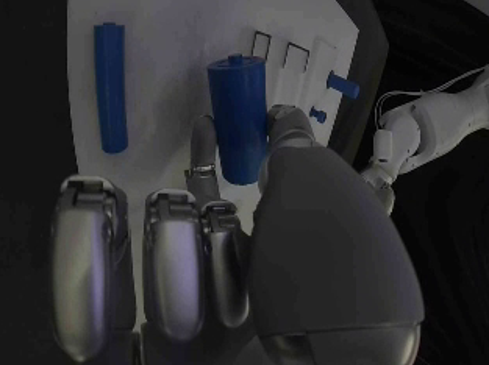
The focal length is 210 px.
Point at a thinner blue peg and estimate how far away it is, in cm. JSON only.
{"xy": [110, 86], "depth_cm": 8.1}
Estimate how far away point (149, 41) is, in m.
0.099
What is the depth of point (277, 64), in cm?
16.9
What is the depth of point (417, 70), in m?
0.828
